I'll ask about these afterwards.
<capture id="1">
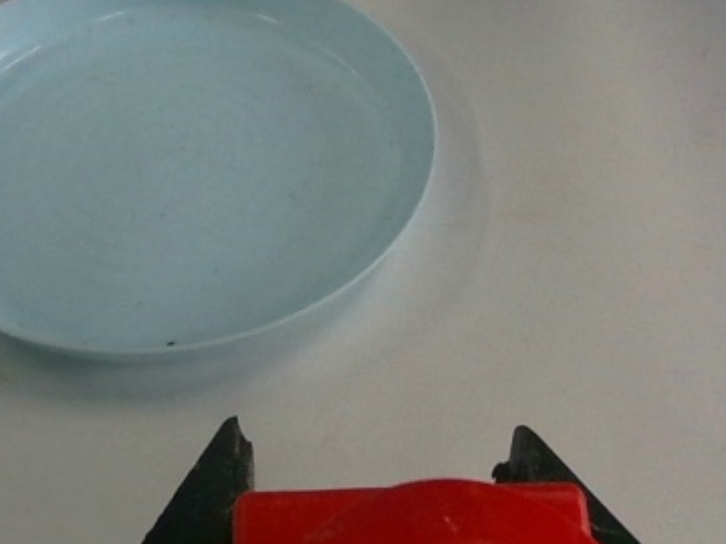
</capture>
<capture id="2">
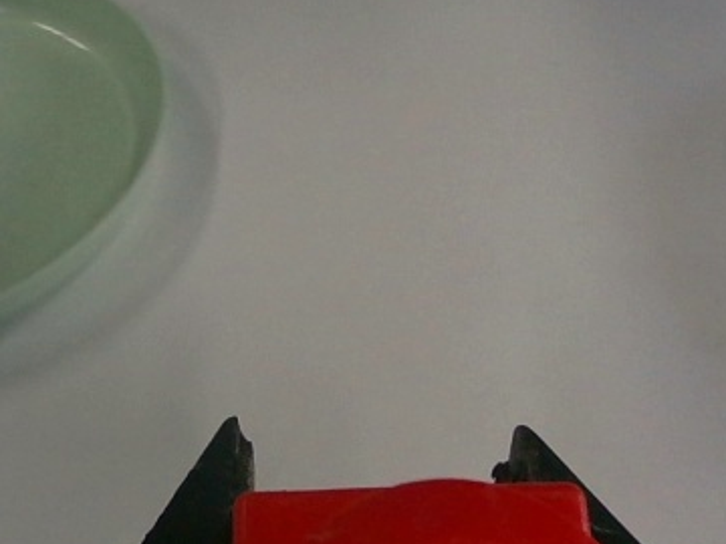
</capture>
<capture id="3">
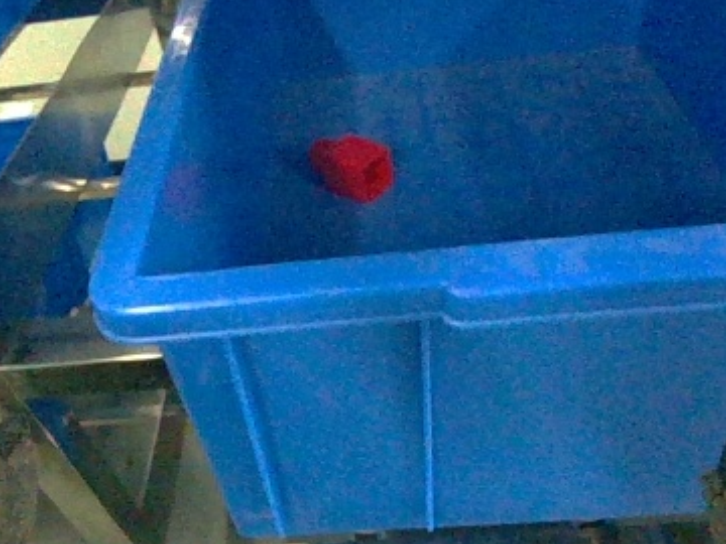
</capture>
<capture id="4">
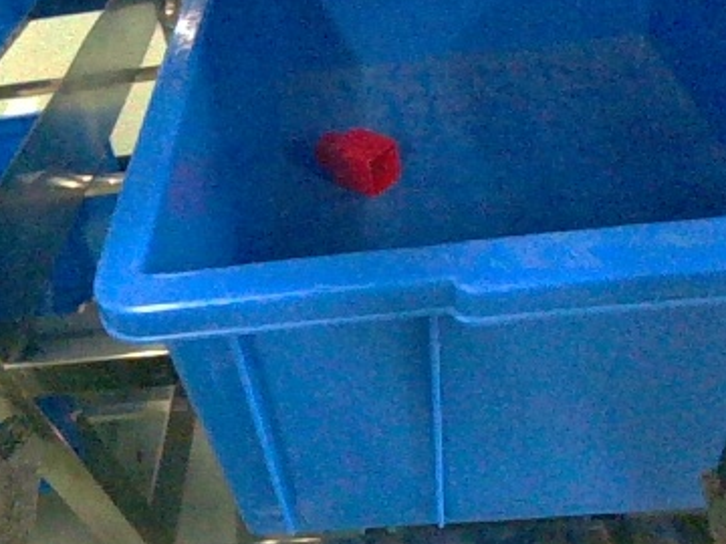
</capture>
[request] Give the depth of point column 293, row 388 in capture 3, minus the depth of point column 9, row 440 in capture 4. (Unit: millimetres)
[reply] 199 millimeters
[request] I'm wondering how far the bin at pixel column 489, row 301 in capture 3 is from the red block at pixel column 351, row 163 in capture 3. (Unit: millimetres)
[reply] About 329 millimeters
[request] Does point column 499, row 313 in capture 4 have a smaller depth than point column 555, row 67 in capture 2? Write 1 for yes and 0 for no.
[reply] 1
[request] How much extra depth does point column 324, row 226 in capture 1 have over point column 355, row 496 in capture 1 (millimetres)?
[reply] About 189 millimeters
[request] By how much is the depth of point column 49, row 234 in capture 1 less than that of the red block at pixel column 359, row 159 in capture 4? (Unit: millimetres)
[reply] 300 millimeters
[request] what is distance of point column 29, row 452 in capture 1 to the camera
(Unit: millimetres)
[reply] About 212 millimeters
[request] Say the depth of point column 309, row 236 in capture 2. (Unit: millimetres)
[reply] About 263 millimeters
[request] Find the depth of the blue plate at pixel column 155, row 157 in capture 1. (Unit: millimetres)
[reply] About 278 millimeters
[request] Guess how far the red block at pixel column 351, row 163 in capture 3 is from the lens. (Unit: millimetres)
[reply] About 560 millimeters
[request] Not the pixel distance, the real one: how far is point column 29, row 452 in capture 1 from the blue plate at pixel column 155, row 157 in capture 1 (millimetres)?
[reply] About 113 millimeters
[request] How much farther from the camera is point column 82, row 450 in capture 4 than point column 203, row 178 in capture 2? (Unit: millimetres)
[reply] 321 millimeters
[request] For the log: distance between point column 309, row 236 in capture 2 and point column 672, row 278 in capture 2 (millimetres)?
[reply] About 118 millimeters
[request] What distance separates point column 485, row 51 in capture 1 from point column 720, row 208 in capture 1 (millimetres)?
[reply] About 111 millimeters
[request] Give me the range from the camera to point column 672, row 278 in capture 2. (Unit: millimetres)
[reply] About 267 millimeters
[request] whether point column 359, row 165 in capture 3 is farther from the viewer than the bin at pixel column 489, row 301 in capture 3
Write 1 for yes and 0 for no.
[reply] 1
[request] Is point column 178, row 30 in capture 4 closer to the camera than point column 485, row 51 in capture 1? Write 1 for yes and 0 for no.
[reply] 0
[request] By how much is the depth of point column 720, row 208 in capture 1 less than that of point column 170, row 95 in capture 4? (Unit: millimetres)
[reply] 64 millimeters
